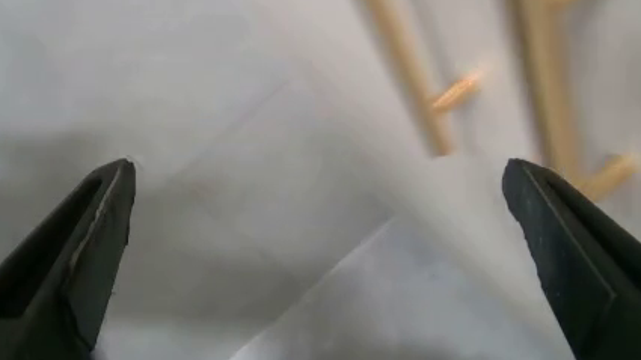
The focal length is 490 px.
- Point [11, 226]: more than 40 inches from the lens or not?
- no
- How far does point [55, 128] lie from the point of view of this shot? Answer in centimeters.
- The camera is 55 centimeters from point [55, 128].
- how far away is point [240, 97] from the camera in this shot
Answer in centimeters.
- Maybe 63 centimeters.
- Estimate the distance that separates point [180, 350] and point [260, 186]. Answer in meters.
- Straight line: 0.36 meters.
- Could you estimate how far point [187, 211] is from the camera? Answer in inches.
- Maybe 28 inches.
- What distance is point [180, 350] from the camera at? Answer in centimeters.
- Roughly 87 centimeters from the viewpoint.
